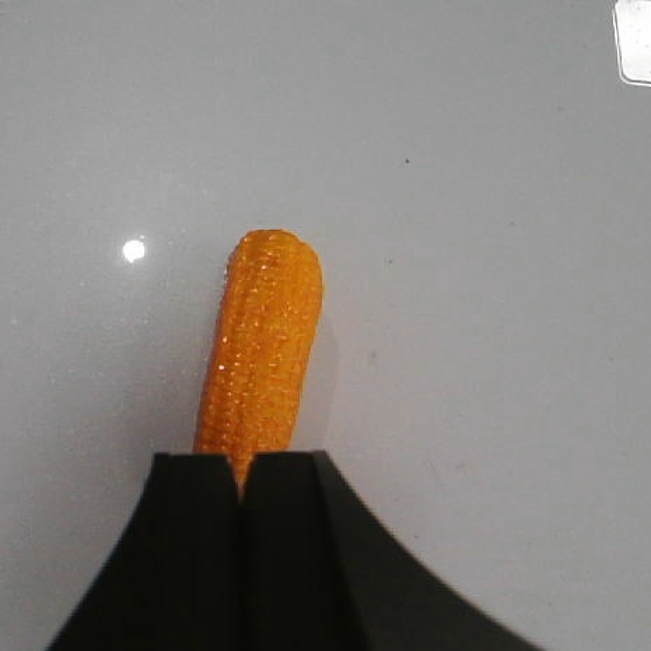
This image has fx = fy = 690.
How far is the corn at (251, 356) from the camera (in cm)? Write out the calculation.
Actual size ≈ 4.0 cm
Edge pixels: (213, 348), (305, 367)
Apparent size = √((305 - 213)² + (367 - 348)²) = 94 px
Depth = focal length × actual size / apparent size = 690 × 4.0 / 94 = 29.4 cm
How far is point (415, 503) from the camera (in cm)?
29.9
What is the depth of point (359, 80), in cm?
40.4
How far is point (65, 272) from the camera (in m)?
0.35
